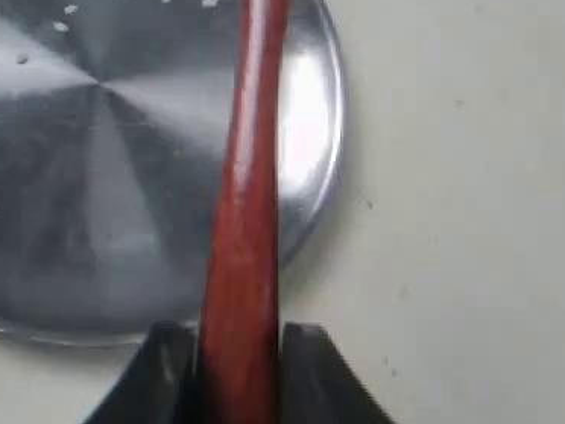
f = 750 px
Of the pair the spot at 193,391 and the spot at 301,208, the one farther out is the spot at 301,208.
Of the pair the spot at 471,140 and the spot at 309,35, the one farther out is the spot at 471,140.
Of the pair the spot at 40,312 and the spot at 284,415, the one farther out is the spot at 40,312.
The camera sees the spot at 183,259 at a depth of 0.287 m.
